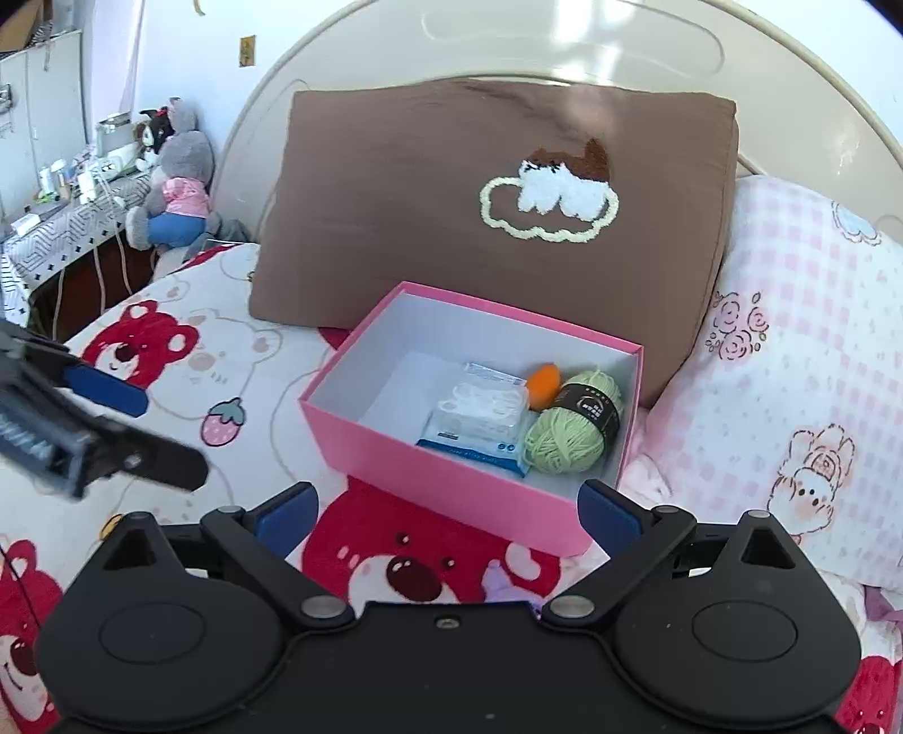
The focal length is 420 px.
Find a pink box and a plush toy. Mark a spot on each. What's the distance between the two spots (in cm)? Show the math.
Pink box: pixel (368, 406), depth ≈ 49.3 cm
Plush toy: pixel (174, 212), depth ≈ 87.6 cm
Difference across the image ≈ 80.6 cm
Depth difference = 87.6 − 49.3 = 38.3 cm
Distance = √(difference across the image² + depth difference²) = √(80.6² + 38.3²) = 89.2 cm
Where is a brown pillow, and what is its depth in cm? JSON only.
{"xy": [384, 177], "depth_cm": 47.7}
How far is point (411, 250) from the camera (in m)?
0.481
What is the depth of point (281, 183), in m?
0.561
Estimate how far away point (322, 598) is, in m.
0.058
